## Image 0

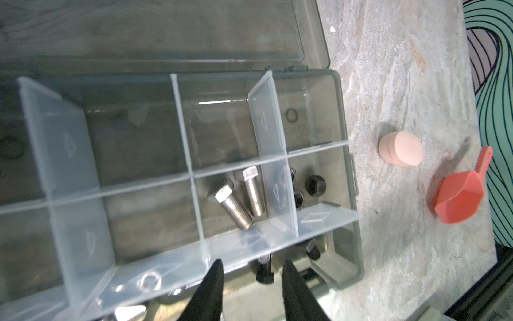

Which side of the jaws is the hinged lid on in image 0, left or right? left
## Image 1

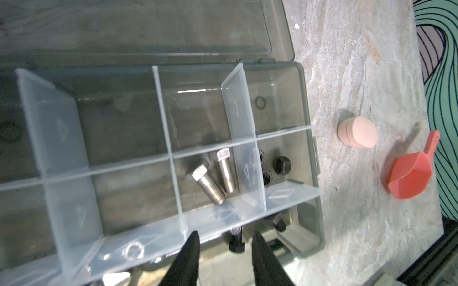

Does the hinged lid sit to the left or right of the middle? left
